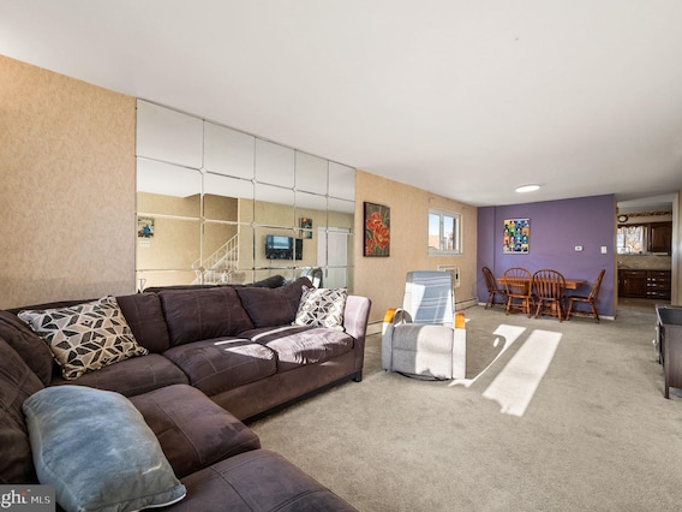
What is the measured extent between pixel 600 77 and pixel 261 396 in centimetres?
314

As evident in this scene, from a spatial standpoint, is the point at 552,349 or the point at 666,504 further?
the point at 552,349

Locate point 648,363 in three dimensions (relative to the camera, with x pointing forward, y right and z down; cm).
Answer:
(333, 332, 116)

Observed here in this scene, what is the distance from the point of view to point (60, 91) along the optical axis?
2361 mm

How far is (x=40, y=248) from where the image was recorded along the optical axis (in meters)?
2.28

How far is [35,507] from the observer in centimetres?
77

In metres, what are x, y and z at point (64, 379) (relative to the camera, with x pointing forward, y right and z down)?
(1.78, -1.45, 0.65)

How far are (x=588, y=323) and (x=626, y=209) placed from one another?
4.36m

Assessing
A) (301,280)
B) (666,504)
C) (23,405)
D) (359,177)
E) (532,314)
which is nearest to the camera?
(23,405)

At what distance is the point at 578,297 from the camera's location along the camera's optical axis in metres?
5.86

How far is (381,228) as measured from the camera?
4877 millimetres

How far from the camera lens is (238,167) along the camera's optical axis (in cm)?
323

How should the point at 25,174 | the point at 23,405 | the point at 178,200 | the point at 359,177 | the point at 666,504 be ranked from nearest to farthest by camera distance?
the point at 23,405 < the point at 666,504 < the point at 25,174 < the point at 178,200 < the point at 359,177

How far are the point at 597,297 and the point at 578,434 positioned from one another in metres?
5.17

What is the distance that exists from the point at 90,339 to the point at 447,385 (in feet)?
8.60

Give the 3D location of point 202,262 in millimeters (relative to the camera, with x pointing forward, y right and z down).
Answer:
(3012, -1248, 60)

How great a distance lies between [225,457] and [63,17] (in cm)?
231

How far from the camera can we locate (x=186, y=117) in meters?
2.91

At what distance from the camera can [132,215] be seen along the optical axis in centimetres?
265

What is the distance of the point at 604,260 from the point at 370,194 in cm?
484

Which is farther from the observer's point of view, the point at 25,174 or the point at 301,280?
the point at 301,280

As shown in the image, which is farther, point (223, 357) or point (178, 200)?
point (178, 200)

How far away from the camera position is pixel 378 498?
1528mm
